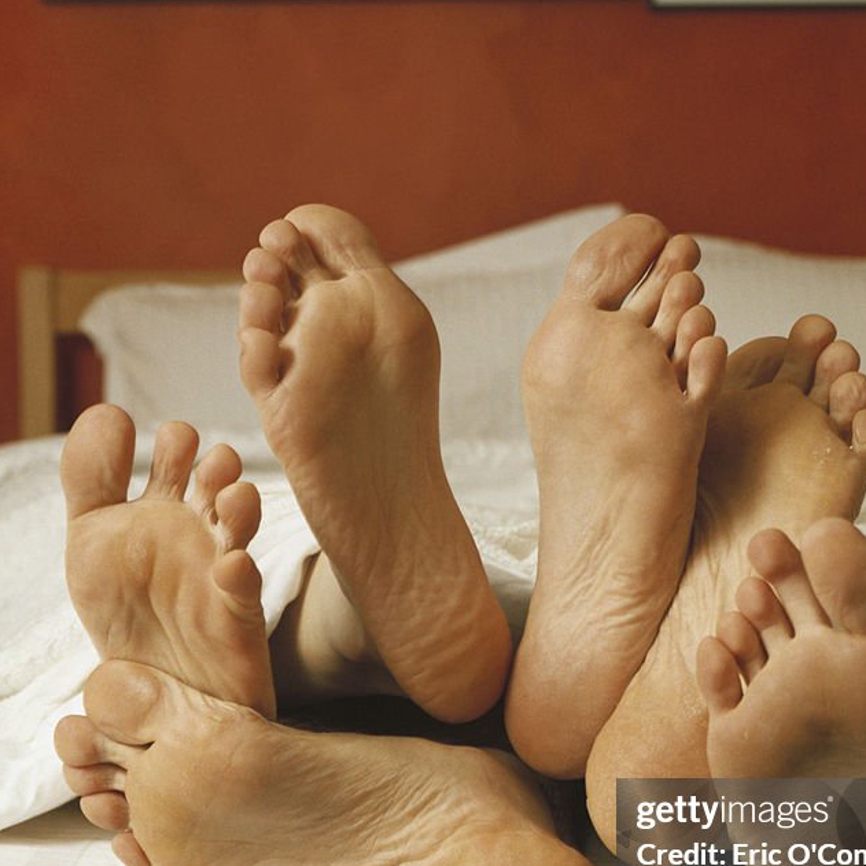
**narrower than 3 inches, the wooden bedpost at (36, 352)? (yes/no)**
yes

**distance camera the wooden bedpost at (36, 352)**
~2.832 meters

